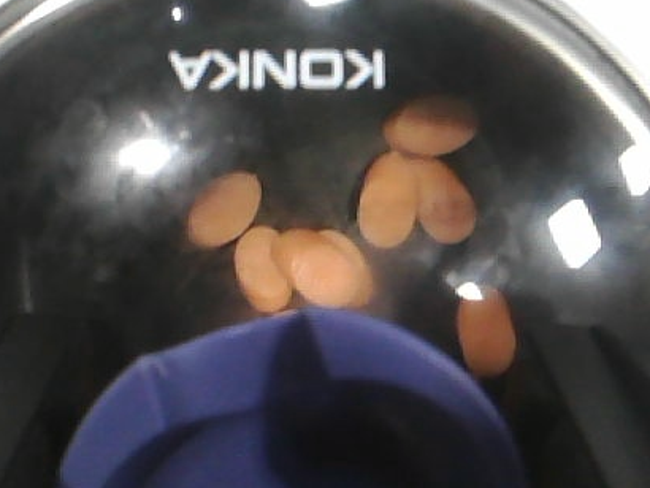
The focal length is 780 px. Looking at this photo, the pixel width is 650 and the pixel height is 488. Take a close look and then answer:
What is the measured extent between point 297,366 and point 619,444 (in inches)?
1.39

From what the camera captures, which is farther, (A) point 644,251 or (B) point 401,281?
(B) point 401,281

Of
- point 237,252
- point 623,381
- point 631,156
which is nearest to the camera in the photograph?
point 623,381

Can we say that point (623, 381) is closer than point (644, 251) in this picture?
Yes

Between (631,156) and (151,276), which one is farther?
(151,276)

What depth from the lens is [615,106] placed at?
139 millimetres

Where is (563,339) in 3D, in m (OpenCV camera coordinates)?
(0.031, 0.012, 0.104)

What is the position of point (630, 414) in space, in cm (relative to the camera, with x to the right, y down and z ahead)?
(3.4, 1.9, 9.1)

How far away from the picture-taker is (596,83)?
138 mm

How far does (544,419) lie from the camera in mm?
97

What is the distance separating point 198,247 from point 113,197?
0.028 m

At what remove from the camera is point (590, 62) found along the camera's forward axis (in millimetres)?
137

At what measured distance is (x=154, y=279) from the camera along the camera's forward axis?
0.226 metres

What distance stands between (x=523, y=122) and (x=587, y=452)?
0.374 ft

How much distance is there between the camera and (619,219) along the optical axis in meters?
0.170

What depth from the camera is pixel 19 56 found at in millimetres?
135

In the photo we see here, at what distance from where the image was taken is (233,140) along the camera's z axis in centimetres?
21.9

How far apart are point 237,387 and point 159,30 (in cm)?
14.2

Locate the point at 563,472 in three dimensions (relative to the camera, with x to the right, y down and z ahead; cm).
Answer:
(2.7, 2.6, 9.1)

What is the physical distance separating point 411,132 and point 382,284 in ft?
0.148

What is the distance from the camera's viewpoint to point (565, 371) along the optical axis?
0.321 ft

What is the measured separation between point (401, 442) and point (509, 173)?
0.457 ft

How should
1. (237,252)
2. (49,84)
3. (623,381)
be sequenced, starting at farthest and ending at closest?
(237,252)
(49,84)
(623,381)
